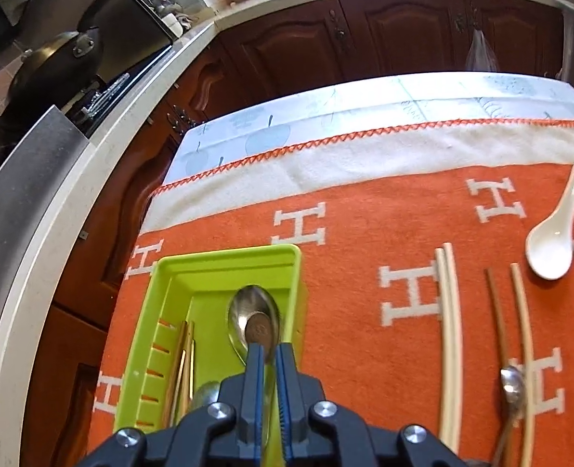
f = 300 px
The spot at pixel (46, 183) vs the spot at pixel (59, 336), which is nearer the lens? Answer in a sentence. In this photo, of the spot at pixel (46, 183) and the spot at pixel (59, 336), the one closer to the camera is the spot at pixel (59, 336).
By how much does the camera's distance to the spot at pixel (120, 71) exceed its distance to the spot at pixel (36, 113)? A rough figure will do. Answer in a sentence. Taking the spot at pixel (36, 113) as the reference, the spot at pixel (120, 71) is farther away by 28cm.
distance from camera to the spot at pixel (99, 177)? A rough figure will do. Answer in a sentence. The distance from the camera to the spot at pixel (99, 177) is 31cm.
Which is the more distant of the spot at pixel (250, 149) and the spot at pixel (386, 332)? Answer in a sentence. Of the spot at pixel (250, 149) and the spot at pixel (386, 332), the more remote from the camera is the spot at pixel (250, 149).
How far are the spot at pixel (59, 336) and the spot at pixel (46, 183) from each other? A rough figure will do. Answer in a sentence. In the real scene, the spot at pixel (59, 336) and the spot at pixel (46, 183) are separated by 20cm, point to point.
